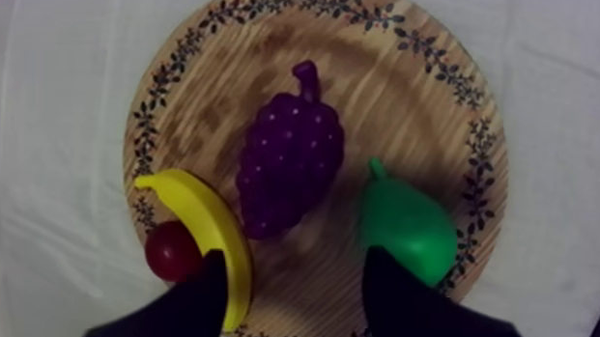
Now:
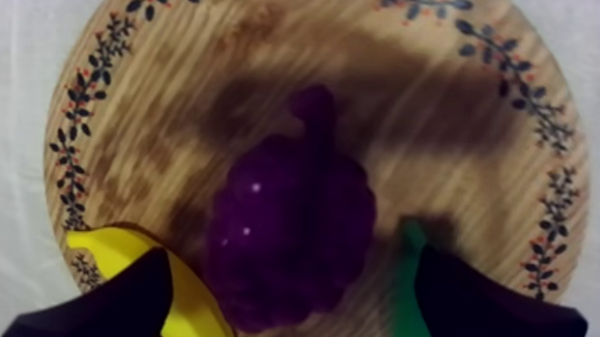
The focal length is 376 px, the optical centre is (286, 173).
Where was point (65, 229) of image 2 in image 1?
[133, 176]
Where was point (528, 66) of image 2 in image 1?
[444, 52]
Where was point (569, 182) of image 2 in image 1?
[486, 128]
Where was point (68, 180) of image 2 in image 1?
[143, 138]
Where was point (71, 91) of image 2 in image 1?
[155, 76]
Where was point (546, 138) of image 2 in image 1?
[462, 98]
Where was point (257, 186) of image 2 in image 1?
[272, 116]
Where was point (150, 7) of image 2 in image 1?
[214, 25]
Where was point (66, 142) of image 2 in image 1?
[146, 111]
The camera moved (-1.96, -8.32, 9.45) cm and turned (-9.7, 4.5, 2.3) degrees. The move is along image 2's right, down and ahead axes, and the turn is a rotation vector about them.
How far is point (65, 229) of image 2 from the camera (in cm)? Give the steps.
Match in image 1: (133, 176)
Lens distortion: too large to triangulate
Depth ≈ 21.9 cm
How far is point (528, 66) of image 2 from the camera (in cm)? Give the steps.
Match in image 1: (444, 52)
Lens distortion: too large to triangulate
Depth ≈ 13.9 cm
